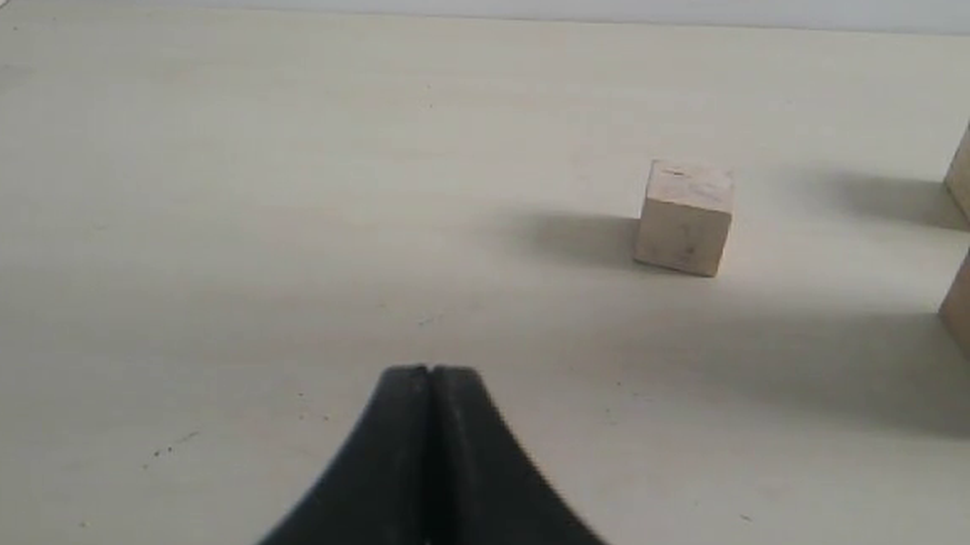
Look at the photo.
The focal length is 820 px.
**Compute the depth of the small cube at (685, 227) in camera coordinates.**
15.7 in, roughly.

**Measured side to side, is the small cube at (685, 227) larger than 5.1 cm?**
nope

